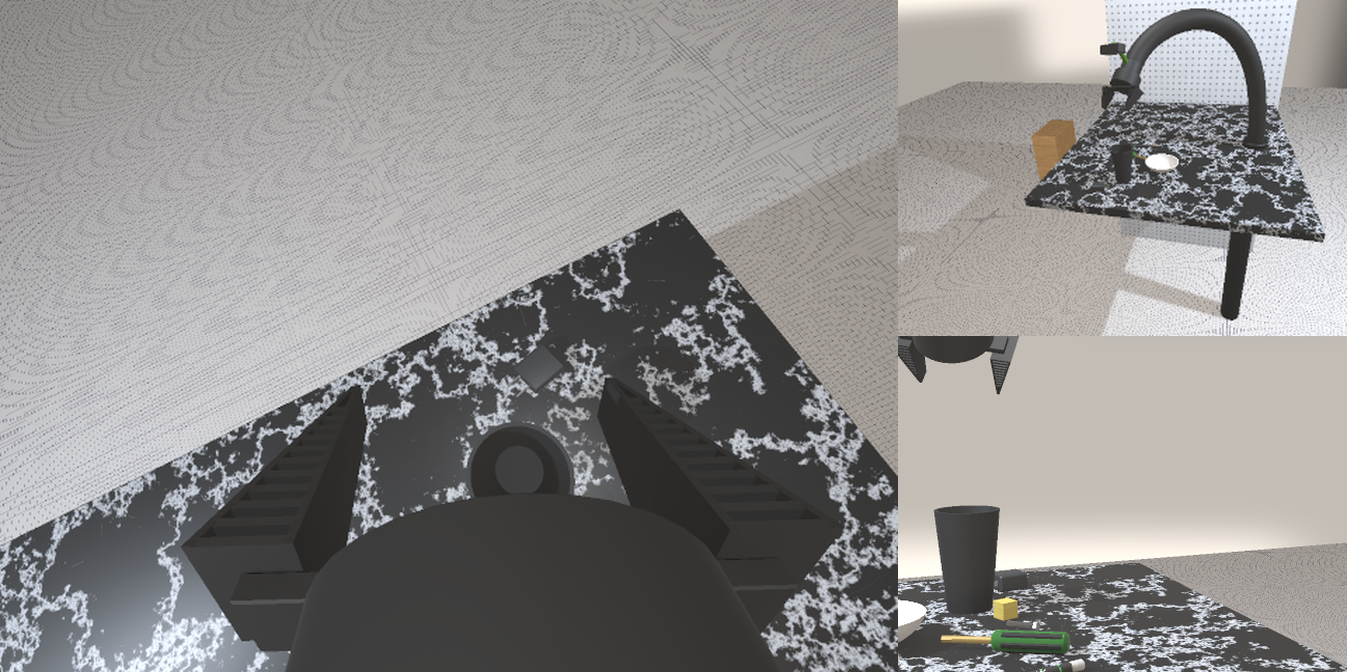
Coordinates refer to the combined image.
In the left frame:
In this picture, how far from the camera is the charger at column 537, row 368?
36.8cm.
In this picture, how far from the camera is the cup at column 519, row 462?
36.3cm.
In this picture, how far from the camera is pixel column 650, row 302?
38.9cm.
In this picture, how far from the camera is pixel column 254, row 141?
184.2cm.
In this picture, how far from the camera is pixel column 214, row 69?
203.7cm.
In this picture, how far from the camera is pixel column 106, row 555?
40.8cm.
